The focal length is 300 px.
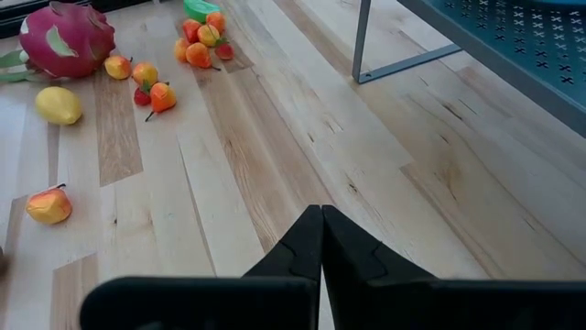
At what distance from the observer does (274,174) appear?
306mm

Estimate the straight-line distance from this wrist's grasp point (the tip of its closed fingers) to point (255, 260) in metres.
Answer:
0.164

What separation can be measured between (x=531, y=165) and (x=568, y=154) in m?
0.042

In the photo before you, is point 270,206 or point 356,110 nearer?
point 270,206

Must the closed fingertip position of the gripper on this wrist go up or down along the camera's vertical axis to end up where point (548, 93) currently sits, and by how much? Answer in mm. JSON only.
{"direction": "up", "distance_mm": 59}

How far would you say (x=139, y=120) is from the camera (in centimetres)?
36.7

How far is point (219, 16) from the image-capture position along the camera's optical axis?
462 millimetres

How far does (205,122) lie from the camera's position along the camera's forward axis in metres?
0.357

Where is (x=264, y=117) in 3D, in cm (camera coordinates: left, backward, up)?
(3.5, -35.5, 5.8)

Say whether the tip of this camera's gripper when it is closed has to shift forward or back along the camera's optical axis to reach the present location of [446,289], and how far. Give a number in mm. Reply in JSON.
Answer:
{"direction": "back", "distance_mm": 75}

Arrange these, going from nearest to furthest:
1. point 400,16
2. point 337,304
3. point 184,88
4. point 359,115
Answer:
1. point 337,304
2. point 359,115
3. point 184,88
4. point 400,16

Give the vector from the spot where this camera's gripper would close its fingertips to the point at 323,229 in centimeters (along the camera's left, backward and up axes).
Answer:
(0.2, 2.6, 0.1)

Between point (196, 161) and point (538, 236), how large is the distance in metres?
0.330

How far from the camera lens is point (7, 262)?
268 mm

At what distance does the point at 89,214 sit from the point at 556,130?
49.3 cm

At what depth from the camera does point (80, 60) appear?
0.388 meters

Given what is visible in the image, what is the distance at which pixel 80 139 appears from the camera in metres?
0.354

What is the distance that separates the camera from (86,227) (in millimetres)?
284

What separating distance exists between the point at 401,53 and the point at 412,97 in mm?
90

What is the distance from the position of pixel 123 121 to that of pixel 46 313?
0.713 feet

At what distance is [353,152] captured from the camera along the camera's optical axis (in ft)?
1.035

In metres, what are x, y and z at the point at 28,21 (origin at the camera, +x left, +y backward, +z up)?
(0.326, -0.362, 0.179)

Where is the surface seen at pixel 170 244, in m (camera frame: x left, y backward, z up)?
(0.112, -0.268, -0.071)

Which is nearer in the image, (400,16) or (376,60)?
(376,60)

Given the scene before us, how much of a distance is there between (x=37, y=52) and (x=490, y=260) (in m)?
0.549

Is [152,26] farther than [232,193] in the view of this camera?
Yes

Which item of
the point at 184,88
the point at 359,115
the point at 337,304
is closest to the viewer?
the point at 337,304
